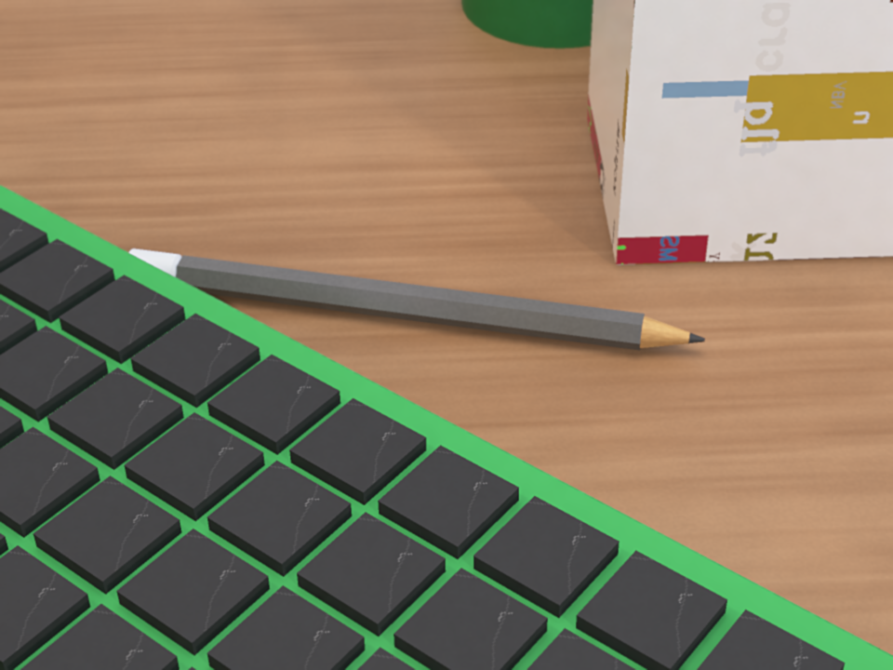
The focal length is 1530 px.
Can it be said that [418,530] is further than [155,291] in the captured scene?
No

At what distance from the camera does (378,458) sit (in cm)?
24.9

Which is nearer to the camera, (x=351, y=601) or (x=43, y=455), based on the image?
(x=351, y=601)

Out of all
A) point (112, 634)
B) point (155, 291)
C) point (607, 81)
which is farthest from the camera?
point (607, 81)

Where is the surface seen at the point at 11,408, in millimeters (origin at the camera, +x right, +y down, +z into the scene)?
(-75, 13, 264)

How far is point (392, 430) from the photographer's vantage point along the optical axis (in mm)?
254

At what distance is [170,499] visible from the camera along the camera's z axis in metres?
0.245

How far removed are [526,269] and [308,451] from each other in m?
0.083

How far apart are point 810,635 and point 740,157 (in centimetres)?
10.9

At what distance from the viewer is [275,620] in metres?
0.224

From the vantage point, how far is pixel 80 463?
0.249m

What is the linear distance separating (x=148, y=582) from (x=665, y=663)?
7.7cm

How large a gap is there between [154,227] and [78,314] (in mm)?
53

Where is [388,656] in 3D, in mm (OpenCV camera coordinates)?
(-8, 46, 218)

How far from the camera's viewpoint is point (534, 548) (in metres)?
0.234

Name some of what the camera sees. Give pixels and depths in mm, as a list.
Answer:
- pencil (420, 302): 298 mm

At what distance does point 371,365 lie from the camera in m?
0.293

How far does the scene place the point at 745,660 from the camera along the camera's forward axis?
217mm
